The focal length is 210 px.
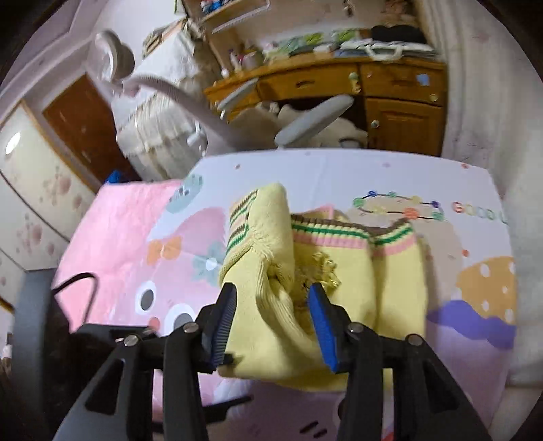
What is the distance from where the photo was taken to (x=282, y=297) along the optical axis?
14.8 centimetres

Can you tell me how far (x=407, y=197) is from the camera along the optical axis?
245 mm

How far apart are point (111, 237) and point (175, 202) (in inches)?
26.58

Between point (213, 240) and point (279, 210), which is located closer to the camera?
point (279, 210)

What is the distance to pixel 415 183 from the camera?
0.827ft

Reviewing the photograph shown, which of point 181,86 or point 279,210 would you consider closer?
point 279,210

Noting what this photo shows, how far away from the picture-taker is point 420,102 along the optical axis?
53.5 centimetres

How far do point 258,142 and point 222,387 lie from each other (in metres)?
0.526

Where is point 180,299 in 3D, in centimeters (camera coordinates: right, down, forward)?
(-14.3, 10.1, 29.0)

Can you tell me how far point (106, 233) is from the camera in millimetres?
848

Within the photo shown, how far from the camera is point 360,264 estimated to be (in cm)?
17.4

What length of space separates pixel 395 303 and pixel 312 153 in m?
0.301

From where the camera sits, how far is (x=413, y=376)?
0.150 ft

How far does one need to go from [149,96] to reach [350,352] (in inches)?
68.77

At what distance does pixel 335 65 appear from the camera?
0.592 m

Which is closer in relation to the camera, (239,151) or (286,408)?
(286,408)

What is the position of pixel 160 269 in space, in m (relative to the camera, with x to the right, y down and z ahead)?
(-0.209, 0.067, 0.343)
